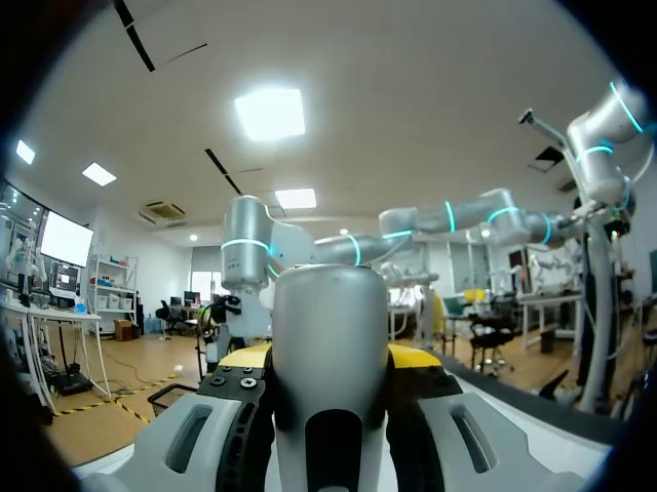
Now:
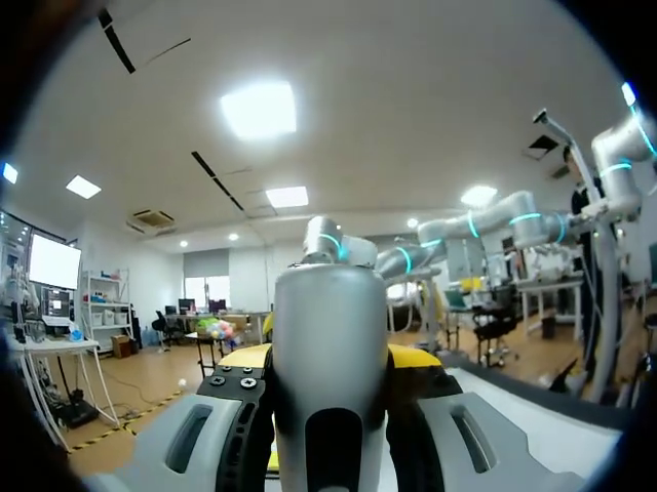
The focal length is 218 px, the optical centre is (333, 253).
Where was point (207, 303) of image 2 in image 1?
[212, 298]
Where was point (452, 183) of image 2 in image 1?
[458, 193]
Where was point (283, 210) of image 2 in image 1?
[292, 211]
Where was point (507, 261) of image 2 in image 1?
[512, 275]
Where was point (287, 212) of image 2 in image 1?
[296, 214]
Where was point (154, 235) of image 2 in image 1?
[165, 226]
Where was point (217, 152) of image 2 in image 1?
[229, 150]
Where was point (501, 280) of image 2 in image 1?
[504, 292]
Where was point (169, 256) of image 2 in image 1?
[179, 249]
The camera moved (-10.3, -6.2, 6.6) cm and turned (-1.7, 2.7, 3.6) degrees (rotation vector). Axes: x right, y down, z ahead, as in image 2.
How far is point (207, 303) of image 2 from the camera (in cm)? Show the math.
Match in image 1: (212, 298)
Lens distortion: too large to triangulate
Estimated depth ≈ 458.5 cm
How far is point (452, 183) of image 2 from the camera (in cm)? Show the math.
Match in image 1: (458, 193)
Lens distortion: too large to triangulate
Estimated depth ≈ 326.7 cm
